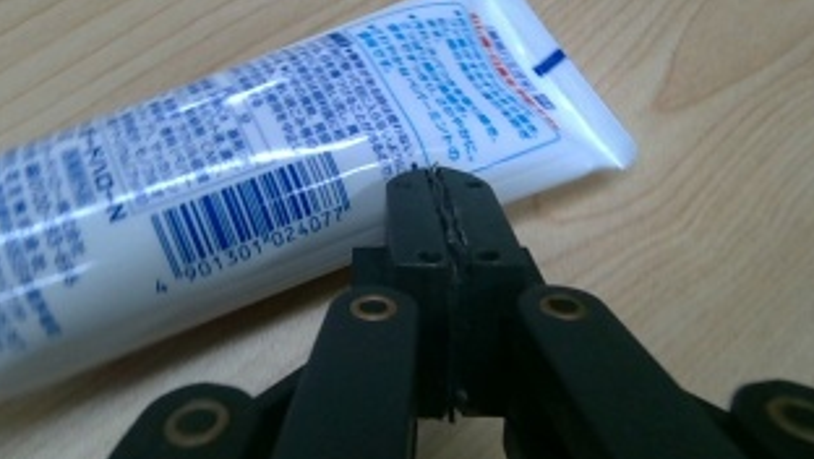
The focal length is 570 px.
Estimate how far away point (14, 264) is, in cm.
9.3
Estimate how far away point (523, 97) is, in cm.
12.3
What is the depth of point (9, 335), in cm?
9.3
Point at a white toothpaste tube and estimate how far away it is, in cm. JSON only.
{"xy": [79, 243], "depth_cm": 9.5}
